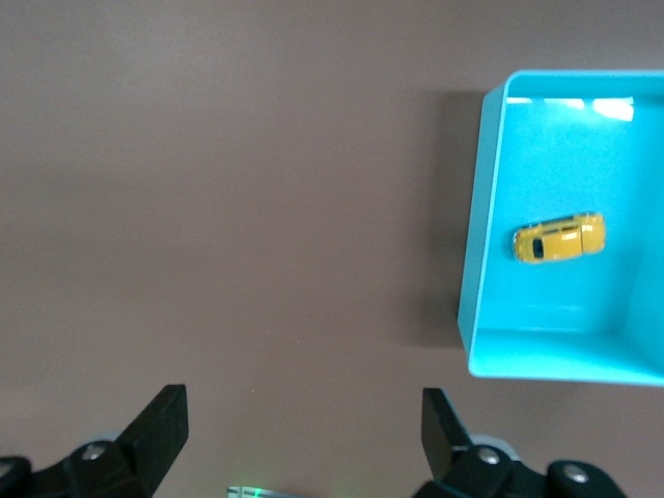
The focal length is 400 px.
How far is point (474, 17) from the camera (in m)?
0.437
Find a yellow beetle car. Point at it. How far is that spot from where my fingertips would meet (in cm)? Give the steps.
Where the fingertips would meet: pixel (308, 396), depth ≈ 16.4 cm
Yellow beetle car: pixel (575, 236), depth ≈ 46.4 cm
Ahead = object depth − fingertip depth = 46.4 − 16.4 = 30.0 cm
Right of the fingertips ≈ 29.1 cm
Down from the fingertips ≈ -7.7 cm
Straight-line distance = √(ahead² + right² + down²) = √(30.0² + 29.1² + (-7.7)²) = 42.5 cm
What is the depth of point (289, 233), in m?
0.521
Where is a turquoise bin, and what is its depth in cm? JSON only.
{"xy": [573, 139], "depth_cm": 46.7}
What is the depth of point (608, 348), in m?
0.497
